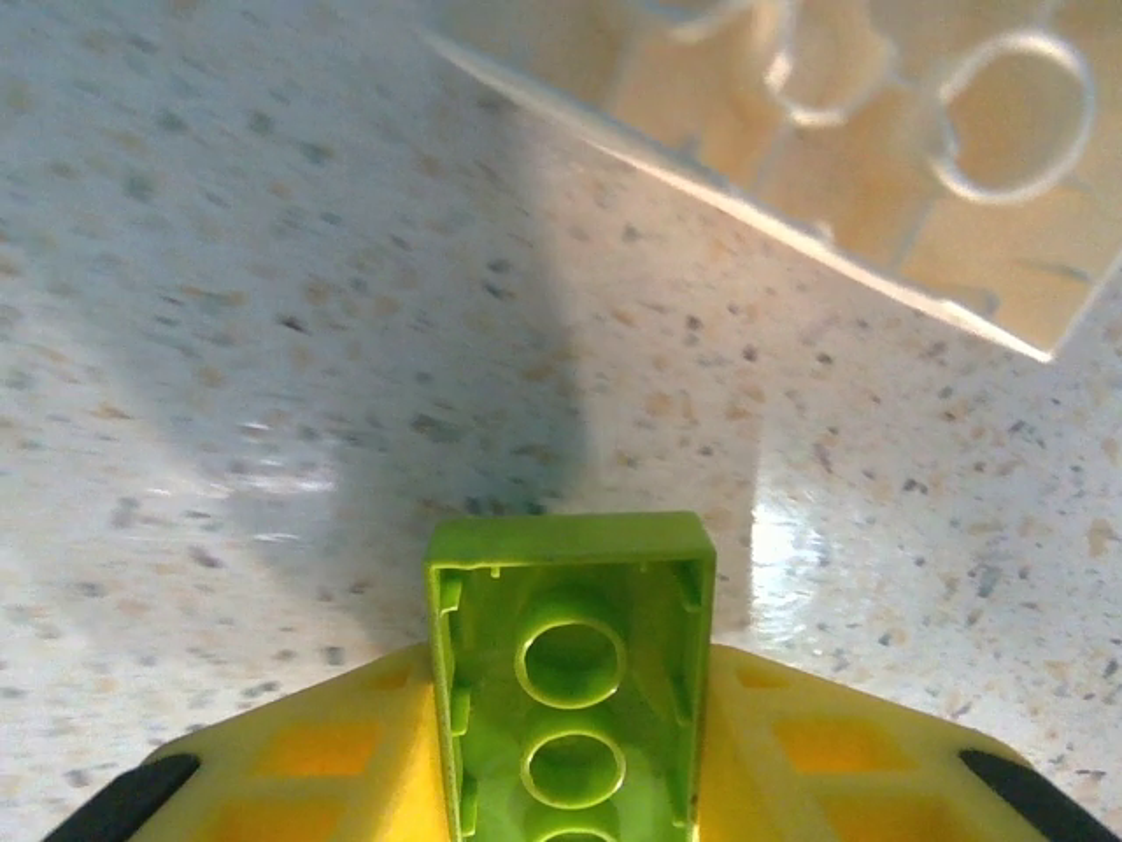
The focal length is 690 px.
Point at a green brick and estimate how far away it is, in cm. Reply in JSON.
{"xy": [570, 621], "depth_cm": 7.6}
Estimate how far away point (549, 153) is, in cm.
7.8
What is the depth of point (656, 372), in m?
0.087
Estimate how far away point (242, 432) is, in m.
0.088
